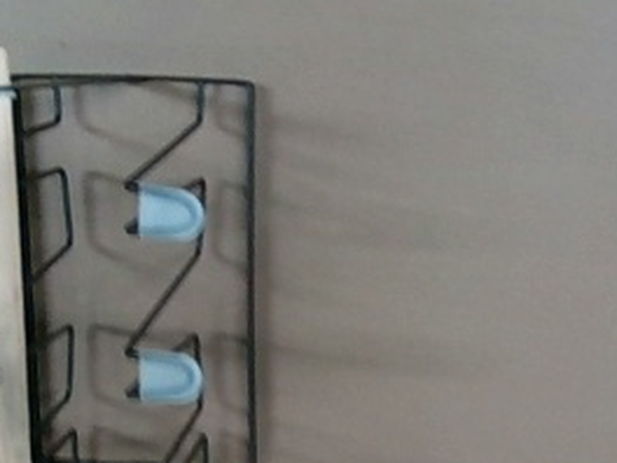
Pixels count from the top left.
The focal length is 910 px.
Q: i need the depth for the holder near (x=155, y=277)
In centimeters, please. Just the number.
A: 51.5
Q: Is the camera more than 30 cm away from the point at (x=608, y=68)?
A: yep
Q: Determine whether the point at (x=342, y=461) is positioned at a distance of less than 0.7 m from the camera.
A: yep
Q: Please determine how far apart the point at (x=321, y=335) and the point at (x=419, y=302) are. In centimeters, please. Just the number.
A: 5.8
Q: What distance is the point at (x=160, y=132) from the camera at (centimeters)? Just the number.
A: 50.0
